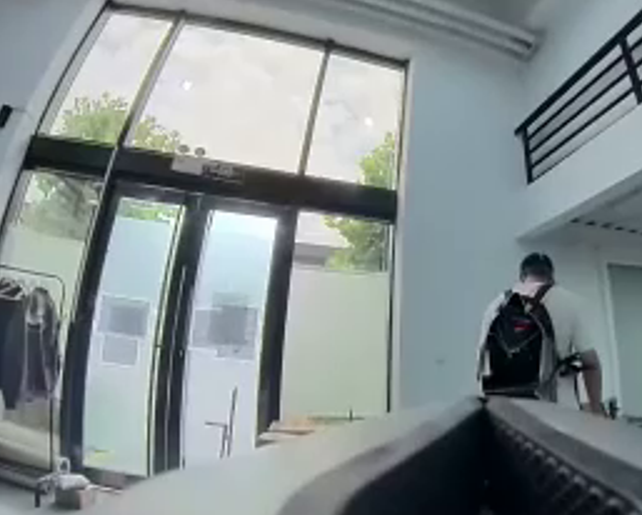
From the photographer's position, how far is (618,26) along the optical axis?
6.969ft

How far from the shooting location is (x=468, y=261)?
3235 millimetres

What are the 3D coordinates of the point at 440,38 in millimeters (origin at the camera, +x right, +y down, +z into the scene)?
(1241, -2575, 3840)

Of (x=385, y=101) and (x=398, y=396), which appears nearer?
(x=398, y=396)

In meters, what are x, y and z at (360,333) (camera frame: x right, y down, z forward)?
(0.320, 0.653, 3.270)

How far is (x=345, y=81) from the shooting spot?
3914 millimetres

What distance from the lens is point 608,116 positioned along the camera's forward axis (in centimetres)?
229.6

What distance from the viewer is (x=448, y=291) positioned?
3158mm

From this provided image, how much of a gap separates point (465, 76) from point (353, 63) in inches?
50.96

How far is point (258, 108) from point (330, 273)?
1.784 m

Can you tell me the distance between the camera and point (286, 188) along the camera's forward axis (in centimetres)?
349.8

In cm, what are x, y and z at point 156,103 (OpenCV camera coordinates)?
(-167.4, -141.8, 367.3)

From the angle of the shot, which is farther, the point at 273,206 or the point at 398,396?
the point at 273,206

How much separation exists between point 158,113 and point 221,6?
1.346 m

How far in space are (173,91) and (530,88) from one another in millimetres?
3853

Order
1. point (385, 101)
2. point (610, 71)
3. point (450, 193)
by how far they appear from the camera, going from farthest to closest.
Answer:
point (385, 101) → point (450, 193) → point (610, 71)

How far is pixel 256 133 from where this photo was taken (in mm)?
3668

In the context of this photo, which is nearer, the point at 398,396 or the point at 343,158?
the point at 398,396

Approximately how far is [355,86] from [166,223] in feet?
7.608

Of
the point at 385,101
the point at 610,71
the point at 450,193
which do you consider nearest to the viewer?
the point at 610,71

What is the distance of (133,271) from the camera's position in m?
3.257

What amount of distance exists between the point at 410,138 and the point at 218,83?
2.033m

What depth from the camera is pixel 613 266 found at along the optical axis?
11.250 feet
